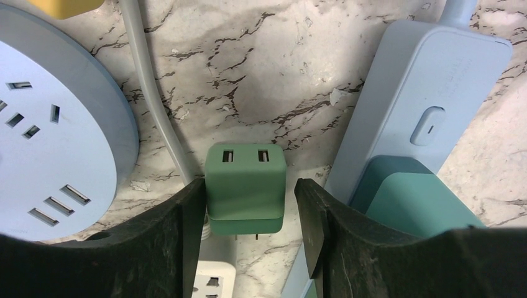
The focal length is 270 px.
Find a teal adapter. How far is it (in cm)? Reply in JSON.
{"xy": [246, 167], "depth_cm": 13.1}
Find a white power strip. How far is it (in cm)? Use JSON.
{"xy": [70, 143], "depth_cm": 10.9}
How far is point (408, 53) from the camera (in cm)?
10.0
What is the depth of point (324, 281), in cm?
9.4
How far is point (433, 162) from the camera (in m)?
0.127
